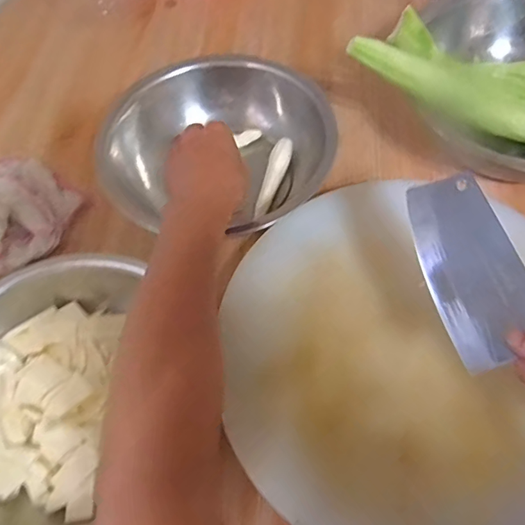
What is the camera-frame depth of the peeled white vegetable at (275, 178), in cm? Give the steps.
Opposite edges: (284, 137), (261, 217)
Actual size across the view ~ 10.7 cm
Apparent size = sqrt((284 - 261)**2 + (217 - 137)**2) = 83 px
Focal length ~ 450 px
Distance = focal length * actual size / apparent size = 450 * 10.7 / 83 = 58.0 cm
